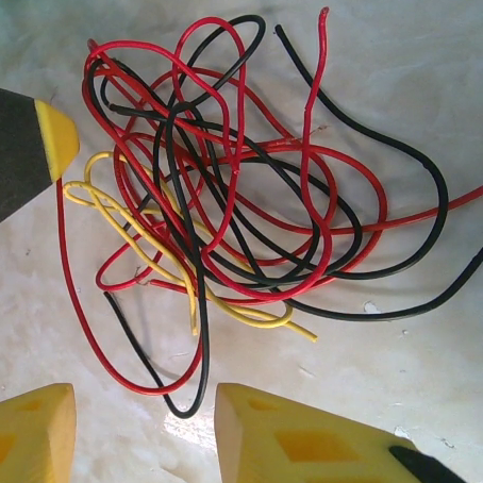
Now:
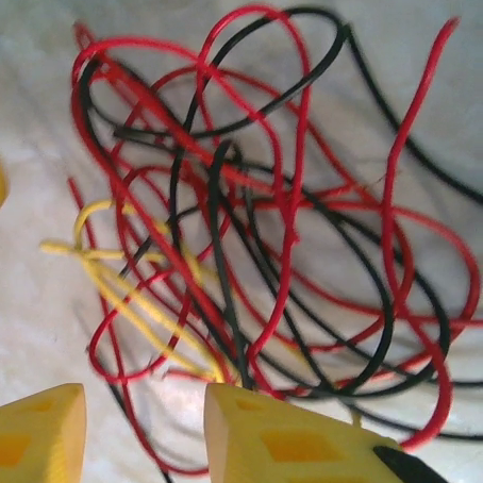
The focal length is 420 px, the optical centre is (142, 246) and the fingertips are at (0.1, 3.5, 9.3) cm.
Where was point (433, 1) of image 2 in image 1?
[337, 0]
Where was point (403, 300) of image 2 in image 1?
[329, 218]
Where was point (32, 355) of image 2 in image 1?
[62, 306]
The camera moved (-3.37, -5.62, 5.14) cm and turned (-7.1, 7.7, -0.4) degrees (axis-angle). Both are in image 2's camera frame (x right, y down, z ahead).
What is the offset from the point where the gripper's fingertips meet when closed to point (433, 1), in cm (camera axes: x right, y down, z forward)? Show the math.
In image 1: (337, 0)
Lens distortion: small
Corrected for the turn = (337, 0) rotated by (7.1, -7.7, 0.4) degrees = (287, -58)
Parallax in x = 287 - 433 = -146 px
Pixels from centre = 287 - 142 = 145 px
Depth = (focal length * move right - pixels from centre * move ahead) / parallax = (420 * (-3.37) - 145 * 5.14) / (-146) = (-1415.4 - 745.3) / (-146) = -2160.7 / (-146) = 14.8 cm
Right of the camera ~ 10.4 cm
Down from the camera ~ -8.7 cm
Offset = (right, down, depth) - fingertips = (10.4, -8.7, 14.8) - (0.1, 3.5, 9.3) = (10.3, -12.2, 5.5) cm
Between the fingers? no
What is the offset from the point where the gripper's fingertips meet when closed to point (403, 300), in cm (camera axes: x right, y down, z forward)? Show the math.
In image 1: (329, 218)
Lens distortion: small
Corrected for the turn = (329, 218) rotated by (7.1, -7.7, 0.4) degrees = (267, 169)
Parallax in x = 267 - 403 = -136 px
Pixels from centre = 267 - 142 = 125 px
Depth = (focal length * move right - pixels from centre * move ahead) / parallax = (420 * (-3.37) - 125 * 5.14) / (-136) = (-1415.4 - 642.5) / (-136) = -2057.9 / (-136) = 15.1 cm
Right of the camera = (x - centre x) * depth / focal length = (403 - 142) * 15.1 / 420 = 9.4 cm
Down from the camera = (y - centre y) * depth / focal length = (300 - 246) * 15.1 / 420 = 1.9 cm
Offset = (right, down, depth) - fingertips = (9.4, 1.9, 15.1) - (0.1, 3.5, 9.3) = (9.3, -1.6, 5.8) cm
Between the fingers? no
